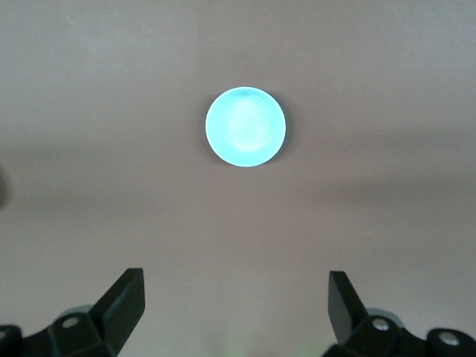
Q1. Quick one: depth of the light blue bowl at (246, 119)?
A1. The depth is 51.2 cm.

